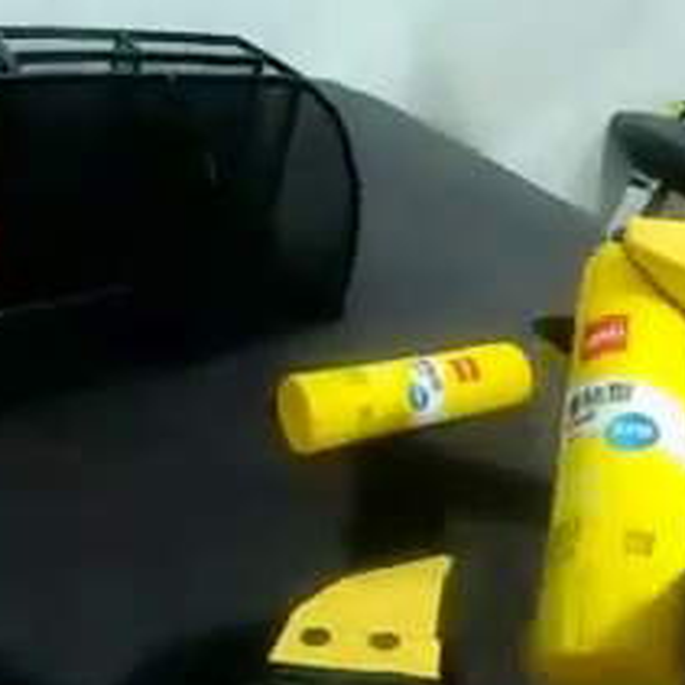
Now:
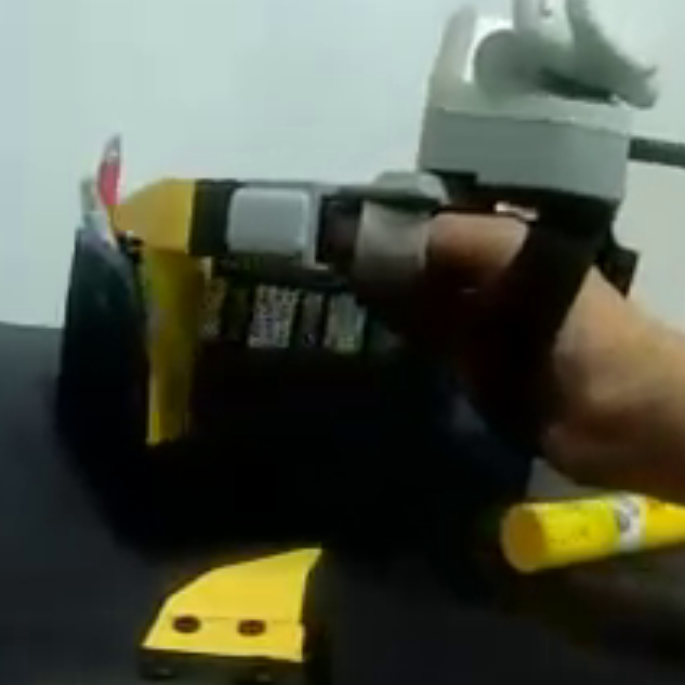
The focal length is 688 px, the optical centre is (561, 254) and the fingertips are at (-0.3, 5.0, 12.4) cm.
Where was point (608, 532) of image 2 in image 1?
[400, 407]
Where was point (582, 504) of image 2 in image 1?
[368, 373]
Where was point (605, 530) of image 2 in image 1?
[396, 406]
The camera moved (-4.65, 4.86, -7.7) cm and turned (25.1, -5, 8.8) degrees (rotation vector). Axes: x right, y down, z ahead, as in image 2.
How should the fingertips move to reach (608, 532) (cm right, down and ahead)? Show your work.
Match in image 1: (400, 407)
Lens distortion: significant, but it mostly cancels in the depth
With the camera's turn undone = (400, 407) rotated by (-25.1, 5, -8.8) degrees = (490, 803)
Disparity in y = 803 − 532 = 271 px
Pixels from centre = 803 − 254 = 549 px
Depth = (focal length × move down − pixels from centre × move ahead) / disparity = (688 × 4.86 − 549 × (-7.7)) / 271 = (3343.68 − (-4227.3)) / 271 = 7570.98 / 271 = 27.9 cm
Right of the camera ≈ 2.0 cm
Down from the camera ≈ 12.0 cm
Offset = (right, down, depth) − fingertips = (2.0, 12.0, 27.9) − (-0.3, 5.0, 12.4) = (2.3, 7.0, 15.5) cm
Between the fingers? no
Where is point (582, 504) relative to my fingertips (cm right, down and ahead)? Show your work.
Match in image 1: (368, 373)
Lens distortion: small
With the camera's turn undone = (368, 373) rotated by (-25.1, 5, -8.8) degrees = (449, 758)
Disparity in y = 758 − 504 = 254 px
Pixels from centre = 758 − 254 = 504 px
Depth = (focal length × move down − pixels from centre × move ahead) / disparity = (688 × 4.86 − 504 × (-7.7)) / 254 = (3343.68 − (-3880.8)) / 254 = 7224.48 / 254 = 28.4 cm
Right of the camera ≈ 0.9 cm
Down from the camera ≈ 10.8 cm
Offset = (right, down, depth) − fingertips = (0.9, 10.8, 28.4) − (-0.3, 5.0, 12.4) = (1.2, 5.8, 16.0) cm
Between the fingers? no
